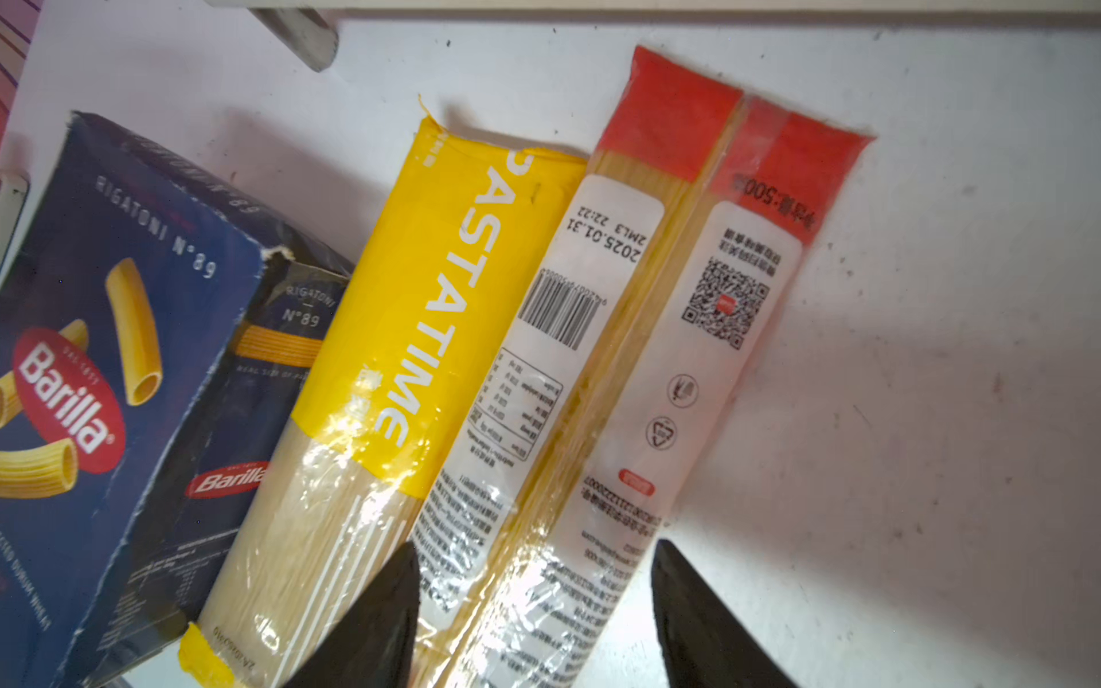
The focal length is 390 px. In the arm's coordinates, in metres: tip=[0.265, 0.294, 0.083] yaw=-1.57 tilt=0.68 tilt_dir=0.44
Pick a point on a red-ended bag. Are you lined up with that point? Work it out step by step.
Red-ended bag: at (625, 357)
Where the gripper would land if lowered straight down: (563, 513)
Gap right in the picture ~ 0.023 m
Gap up in the picture ~ 0.051 m
Picture right, in the arm's axes = (cos(yaw), sin(yaw)) = (cos(-1.57), sin(-1.57)) = (0.001, -1.000)
Picture up, in the arm's axes = (-sin(yaw), cos(yaw)) = (1.000, 0.001)
Move = gap right * picture right + gap up * picture up = 0.023 * (0.001, -1.000) + 0.051 * (1.000, 0.001) = (0.051, -0.023) m
Target = tip + move = (0.265, 0.294) + (0.051, -0.023) = (0.316, 0.271) m
Length of the move = sqrt(0.051**2 + (-0.023)**2) = 0.056 m
Lined up (within 0.02 m)? 0.056 >= 0.02, so no
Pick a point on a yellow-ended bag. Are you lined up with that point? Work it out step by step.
Yellow-ended bag: at (416, 327)
Where the gripper would land if lowered straight down: (563, 513)
Gap right in the picture ~ -0.062 m
Gap up in the picture ~ 0.065 m
Picture right, in the arm's axes = (cos(yaw), sin(yaw)) = (cos(-1.57), sin(-1.57)) = (0.001, -1.000)
Picture up, in the arm's axes = (-sin(yaw), cos(yaw)) = (1.000, 0.001)
Move = gap right * picture right + gap up * picture up = -0.062 * (0.001, -1.000) + 0.065 * (1.000, 0.001) = (0.065, 0.062) m
Target = tip + move = (0.265, 0.294) + (0.065, 0.062) = (0.330, 0.356) m
Length of the move = sqrt(0.065**2 + 0.062**2) = 0.090 m
Lined up (within 0.02 m)? 0.090 >= 0.02, so no
